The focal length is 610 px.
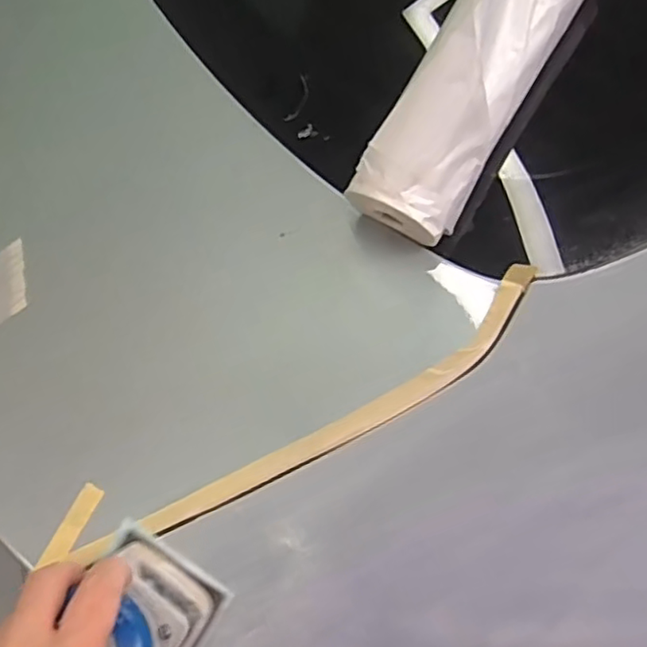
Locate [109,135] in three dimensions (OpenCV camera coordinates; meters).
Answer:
(-0.187, -0.162, 0.513)

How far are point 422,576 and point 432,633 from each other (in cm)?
3.5

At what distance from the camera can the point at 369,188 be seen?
0.36 m

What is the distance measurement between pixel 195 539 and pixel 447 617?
6.36 inches

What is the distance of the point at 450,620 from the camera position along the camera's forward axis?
1.230 ft

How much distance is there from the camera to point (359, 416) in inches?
15.13

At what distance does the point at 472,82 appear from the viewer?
1.097 feet

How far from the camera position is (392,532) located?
1.237 feet

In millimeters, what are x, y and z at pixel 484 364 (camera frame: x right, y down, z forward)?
(96, 26, 382)

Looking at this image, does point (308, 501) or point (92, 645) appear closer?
point (92, 645)

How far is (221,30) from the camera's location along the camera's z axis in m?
0.47

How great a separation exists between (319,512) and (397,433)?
0.07 metres

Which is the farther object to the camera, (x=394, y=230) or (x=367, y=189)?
(x=394, y=230)

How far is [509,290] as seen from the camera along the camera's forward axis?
383mm

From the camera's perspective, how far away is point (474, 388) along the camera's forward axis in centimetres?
38.2

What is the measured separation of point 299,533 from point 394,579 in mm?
64

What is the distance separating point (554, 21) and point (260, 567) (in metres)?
0.36

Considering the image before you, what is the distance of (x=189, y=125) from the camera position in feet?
1.67

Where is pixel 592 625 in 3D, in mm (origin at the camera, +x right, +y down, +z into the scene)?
(163, 187, 391)

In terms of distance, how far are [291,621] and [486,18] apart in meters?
0.36

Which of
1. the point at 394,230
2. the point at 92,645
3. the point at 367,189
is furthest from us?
the point at 394,230

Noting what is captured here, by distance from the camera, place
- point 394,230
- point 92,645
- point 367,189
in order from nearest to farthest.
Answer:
point 92,645
point 367,189
point 394,230
